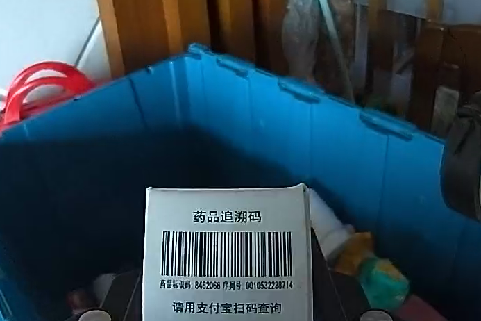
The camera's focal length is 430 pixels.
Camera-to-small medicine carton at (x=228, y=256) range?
Roughly 7.3 centimetres.

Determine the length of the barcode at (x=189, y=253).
Roughly 2.3 centimetres.

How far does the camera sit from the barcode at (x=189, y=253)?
Roughly 7.3 centimetres.

